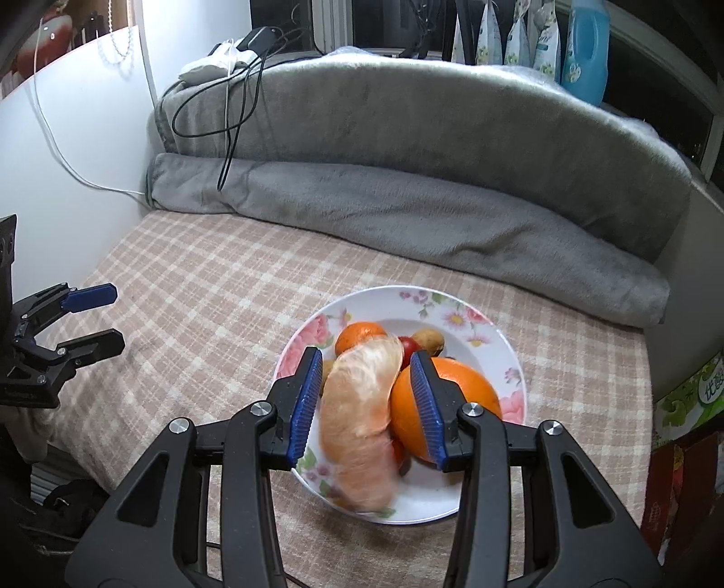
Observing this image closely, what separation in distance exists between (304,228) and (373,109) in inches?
6.56

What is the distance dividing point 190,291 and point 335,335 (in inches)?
7.59

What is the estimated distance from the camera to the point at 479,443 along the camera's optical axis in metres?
0.061

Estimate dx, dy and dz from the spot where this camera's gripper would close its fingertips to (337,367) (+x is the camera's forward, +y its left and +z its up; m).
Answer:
(0.027, 0.016, -0.011)

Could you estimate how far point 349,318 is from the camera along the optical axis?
22.2 centimetres

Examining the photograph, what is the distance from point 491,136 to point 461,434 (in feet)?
0.854

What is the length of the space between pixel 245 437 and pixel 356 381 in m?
0.094

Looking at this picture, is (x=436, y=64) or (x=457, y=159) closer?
(x=436, y=64)

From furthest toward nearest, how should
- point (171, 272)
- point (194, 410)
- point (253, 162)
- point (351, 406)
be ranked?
1. point (253, 162)
2. point (171, 272)
3. point (194, 410)
4. point (351, 406)

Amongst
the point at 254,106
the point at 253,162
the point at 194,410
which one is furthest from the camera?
the point at 253,162

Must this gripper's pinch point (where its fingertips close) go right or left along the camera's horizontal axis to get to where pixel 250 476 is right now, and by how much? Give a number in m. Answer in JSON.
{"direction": "left", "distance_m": 0.027}

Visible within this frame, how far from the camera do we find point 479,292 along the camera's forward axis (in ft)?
0.875

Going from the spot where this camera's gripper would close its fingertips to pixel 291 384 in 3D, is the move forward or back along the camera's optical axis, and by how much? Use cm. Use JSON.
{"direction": "back", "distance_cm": 3.7}

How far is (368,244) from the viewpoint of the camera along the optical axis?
0.309 metres

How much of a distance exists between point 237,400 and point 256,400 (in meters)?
0.017

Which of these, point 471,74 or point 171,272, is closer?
point 471,74

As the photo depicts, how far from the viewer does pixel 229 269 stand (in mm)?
301

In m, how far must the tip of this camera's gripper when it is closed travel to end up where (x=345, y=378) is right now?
0.030

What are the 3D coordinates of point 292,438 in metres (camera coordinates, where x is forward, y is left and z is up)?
(0.069, 0.020, -0.044)

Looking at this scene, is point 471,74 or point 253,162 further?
point 253,162

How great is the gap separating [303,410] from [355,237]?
248 millimetres

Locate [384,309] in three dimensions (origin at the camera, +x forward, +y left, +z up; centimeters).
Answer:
(22.7, -1.7, -1.9)

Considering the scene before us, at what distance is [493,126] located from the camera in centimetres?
21.4

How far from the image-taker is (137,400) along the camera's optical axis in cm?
18.6

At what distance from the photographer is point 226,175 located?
0.352 m

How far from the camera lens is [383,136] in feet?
0.890

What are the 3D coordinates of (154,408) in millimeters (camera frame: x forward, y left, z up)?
(183, 192, -113)
